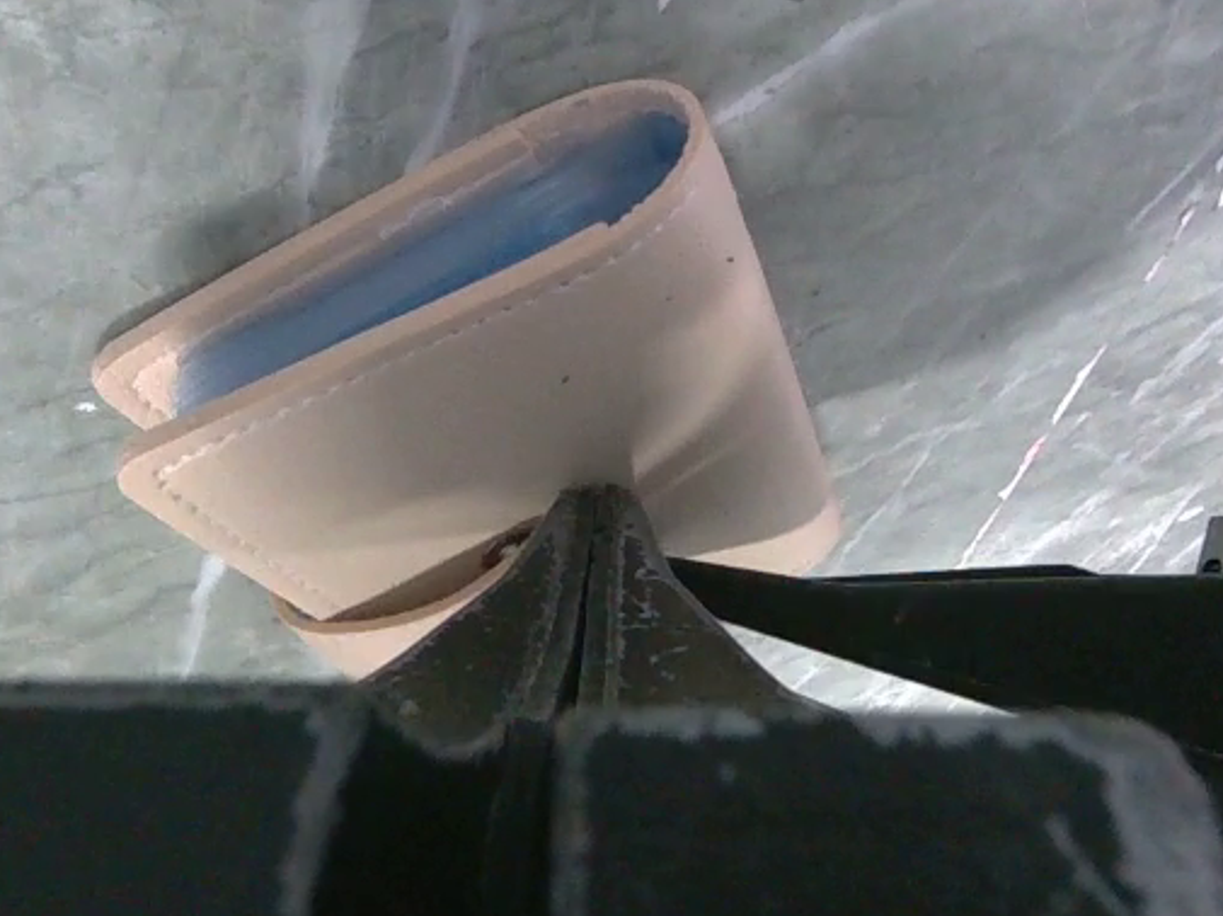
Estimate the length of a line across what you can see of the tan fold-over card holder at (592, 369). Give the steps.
Real size: about 7.8 cm
Edges: (152, 512), (770, 306)
Size in pixels = sqrt((770 - 152)^2 + (512 - 306)^2) = 651 px
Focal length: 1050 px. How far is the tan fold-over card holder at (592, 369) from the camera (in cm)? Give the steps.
Depth = focal length * real size / size in pixels = 1050 * 7.8 / 651 = 12.6 cm
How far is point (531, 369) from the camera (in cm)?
11.9
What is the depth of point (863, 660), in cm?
12.6
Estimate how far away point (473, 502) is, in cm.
13.4
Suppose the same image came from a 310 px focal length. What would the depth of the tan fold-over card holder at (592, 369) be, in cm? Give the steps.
Depth = focal length * real size / size in pixels = 310 * 7.8 / 651 = 3.7 cm
